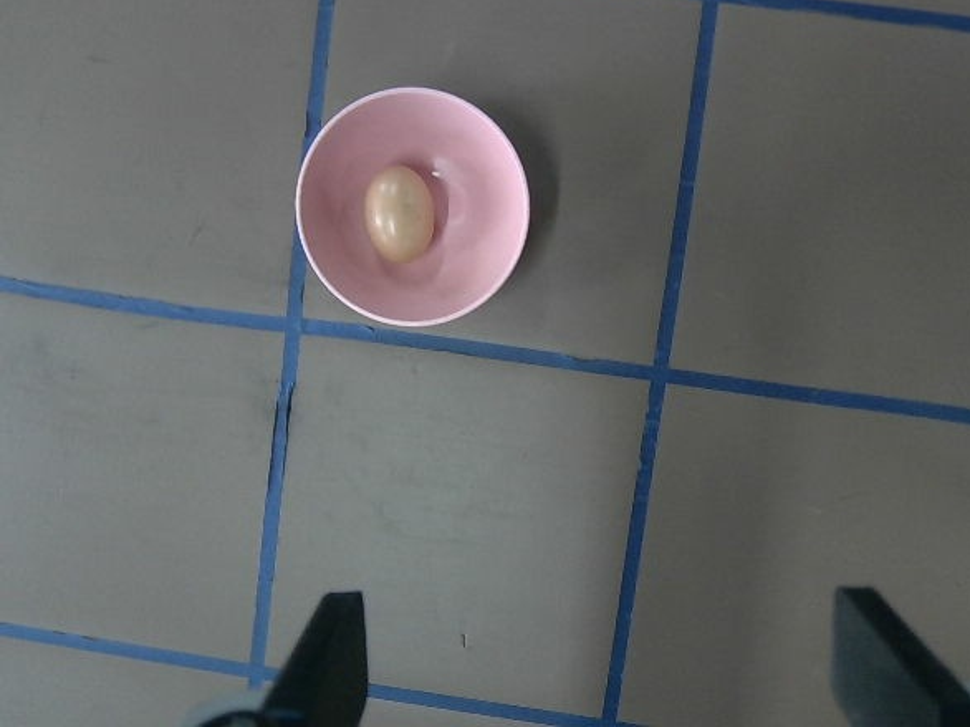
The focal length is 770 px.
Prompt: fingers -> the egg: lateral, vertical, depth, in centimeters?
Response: 9 centimeters left; 10 centimeters up; 31 centimeters forward

